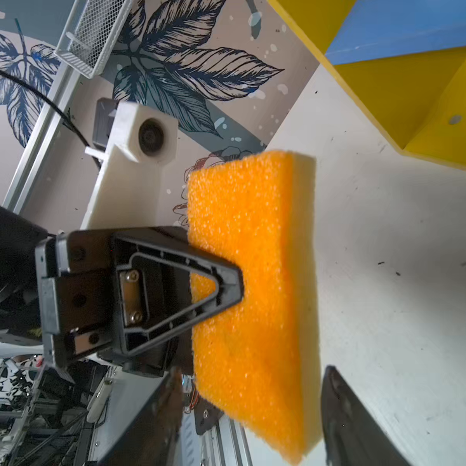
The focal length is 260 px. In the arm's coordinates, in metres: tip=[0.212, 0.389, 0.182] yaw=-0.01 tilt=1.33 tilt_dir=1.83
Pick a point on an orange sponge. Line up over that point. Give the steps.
Orange sponge: pixel (257, 367)
Where the gripper would land: (292, 390)
Gap right in the image ≈ -0.013 m
Gap up in the image ≈ 0.010 m
Image right, in the arm's axes = (cos(yaw), sin(yaw)) = (cos(-0.01), sin(-0.01)) = (1.000, -0.010)
Image up, in the arm's axes = (-sin(yaw), cos(yaw)) = (0.010, 1.000)
Move = gap right × image right + gap up × image up = -0.013 × (1.000, -0.010) + 0.010 × (0.010, 1.000) = (-0.013, 0.010) m
New position = tip + move = (0.212, 0.389) + (-0.013, 0.010) = (0.199, 0.399) m
Distance to move = √((-0.013)² + 0.010²) = 0.016 m
Already lined up (within 0.02 m)? 0.016 < 0.02, so yes
